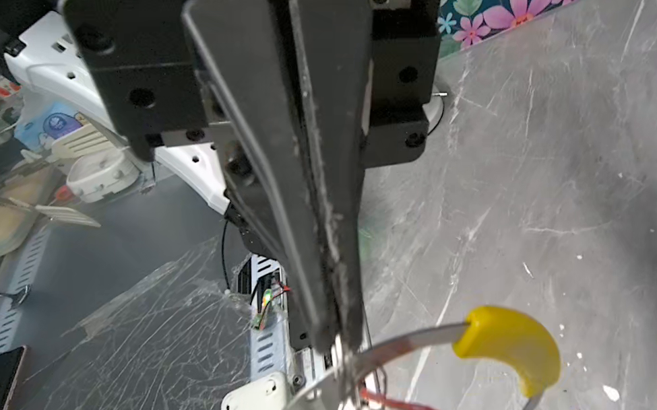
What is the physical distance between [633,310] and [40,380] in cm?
66.1

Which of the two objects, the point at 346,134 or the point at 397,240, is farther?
the point at 397,240

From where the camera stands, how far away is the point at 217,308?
0.569m

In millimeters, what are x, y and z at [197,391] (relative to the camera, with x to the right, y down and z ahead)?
(-126, 179, 516)

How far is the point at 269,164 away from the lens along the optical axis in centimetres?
10.3

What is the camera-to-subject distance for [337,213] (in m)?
0.100

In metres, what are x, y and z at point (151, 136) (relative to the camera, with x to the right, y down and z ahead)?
(-0.054, -0.021, 0.161)

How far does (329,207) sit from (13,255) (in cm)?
85.0

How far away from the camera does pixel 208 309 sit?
574 mm

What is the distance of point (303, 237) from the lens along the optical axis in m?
0.098

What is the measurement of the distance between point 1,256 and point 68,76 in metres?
0.524

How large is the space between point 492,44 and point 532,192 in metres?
0.273

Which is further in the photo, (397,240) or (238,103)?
(397,240)

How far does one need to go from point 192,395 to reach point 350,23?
1.573 ft

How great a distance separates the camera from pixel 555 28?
59.5cm

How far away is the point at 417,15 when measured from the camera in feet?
0.477

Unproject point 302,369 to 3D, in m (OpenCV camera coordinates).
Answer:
(-0.020, 0.153, 0.474)

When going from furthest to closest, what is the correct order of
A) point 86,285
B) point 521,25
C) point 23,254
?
point 23,254, point 86,285, point 521,25

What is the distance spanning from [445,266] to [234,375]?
242 mm

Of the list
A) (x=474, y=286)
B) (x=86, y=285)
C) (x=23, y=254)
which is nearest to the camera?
(x=474, y=286)

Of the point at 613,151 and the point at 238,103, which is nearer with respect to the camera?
the point at 238,103

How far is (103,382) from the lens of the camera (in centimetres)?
58.2

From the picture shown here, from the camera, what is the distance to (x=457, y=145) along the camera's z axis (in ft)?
1.814
